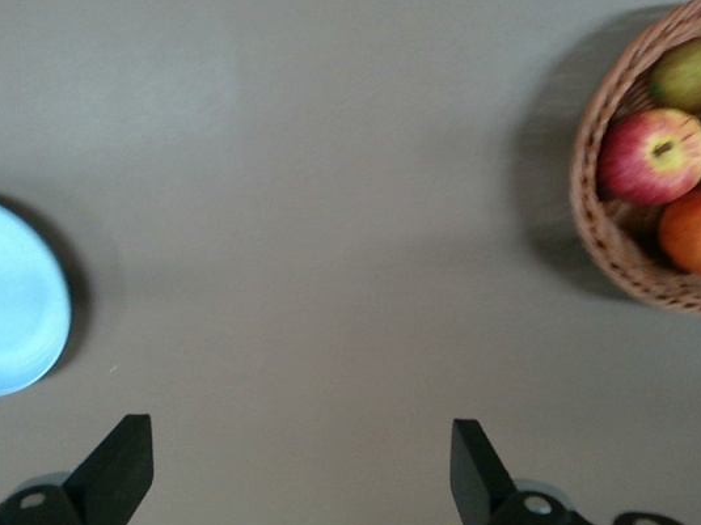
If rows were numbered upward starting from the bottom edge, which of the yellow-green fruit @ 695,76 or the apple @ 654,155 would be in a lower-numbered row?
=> the apple
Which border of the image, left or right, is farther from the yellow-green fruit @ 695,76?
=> left
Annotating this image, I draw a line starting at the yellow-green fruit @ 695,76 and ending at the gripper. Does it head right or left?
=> left
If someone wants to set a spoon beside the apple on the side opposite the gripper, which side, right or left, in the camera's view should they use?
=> right
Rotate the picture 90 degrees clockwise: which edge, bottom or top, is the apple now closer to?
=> bottom
